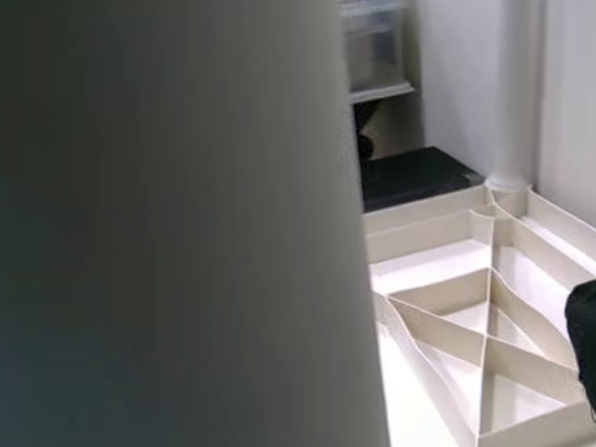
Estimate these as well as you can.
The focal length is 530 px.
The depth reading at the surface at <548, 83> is 21.4 in.
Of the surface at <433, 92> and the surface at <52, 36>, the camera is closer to the surface at <52, 36>.
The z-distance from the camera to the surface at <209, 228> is 1.9 in.
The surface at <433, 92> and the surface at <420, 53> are 2.6 in apart.
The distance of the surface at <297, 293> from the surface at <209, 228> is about 0.5 in.
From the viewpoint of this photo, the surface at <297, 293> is 2.1 in away.
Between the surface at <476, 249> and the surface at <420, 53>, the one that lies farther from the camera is the surface at <420, 53>.
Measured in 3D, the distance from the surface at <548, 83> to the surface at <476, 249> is 7.6 in.
